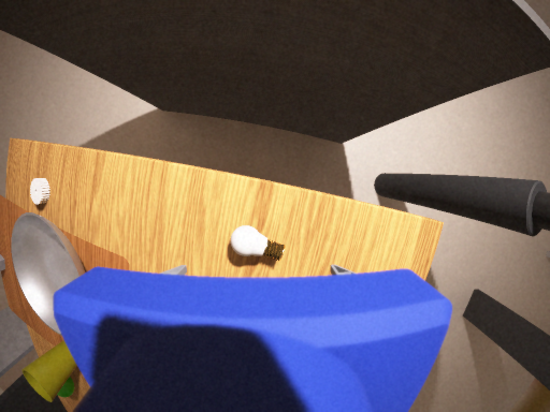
Measure the straight-line distance from the bowl @ <43, 263> to the gear @ <40, 190>. (Unit: millimetres) Use a full sentence. Answer: Measured in 3D, the distance from the bowl @ <43, 263> to the gear @ <40, 190> is 114 mm.
Could you tell me how far apart point <177, 86> and the cup @ <61, 363> really are? (Unit: millimetres) Use a full sentence. Answer: Between point <177, 86> and the cup @ <61, 363>, the distance is 591 mm.
Can you tell how far the cup @ <61, 363> is from the camera? (Unit: millimetres) Use a full sentence. Answer: In this image, the depth of the cup @ <61, 363> is roughly 204 mm.
The bulb @ <255, 244> — depth? (Unit: millimetres) Use a full sentence. Answer: Along the camera's viewing axis, the bulb @ <255, 244> is 203 mm out.
Of the two, the gear @ <40, 190> and point <111, 73>, which one is farther back? Use a full sentence. Answer: Seen from the camera, of the gear @ <40, 190> and point <111, 73> the further one is point <111, 73>.
Say which is more distant from the camera: the bowl @ <43, 263> or point <177, 86>. Use a full sentence. Answer: Checking the bowl @ <43, 263> against point <177, 86>, the farther from the camera turns out to be point <177, 86>.
How far into the scene is point <488, 309>, counting from the camera? (Unit: millimetres) Use a full sentence. Answer: Looking through the camera, point <488, 309> is about 759 mm away.
What's the range from the camera to point <139, 31>? (Unit: millimetres) Use a full sentence. Answer: The photo places point <139, 31> at a depth of 221 mm.
